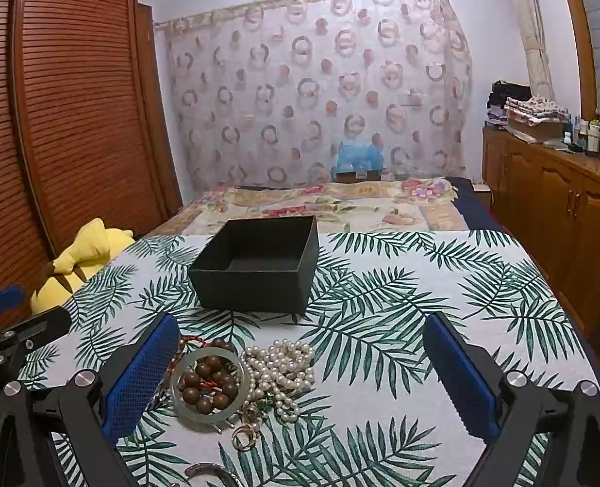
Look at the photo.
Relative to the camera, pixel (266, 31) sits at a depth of 1.77m.
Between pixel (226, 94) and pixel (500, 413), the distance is 2.38m.
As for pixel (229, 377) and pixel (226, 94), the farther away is pixel (226, 94).
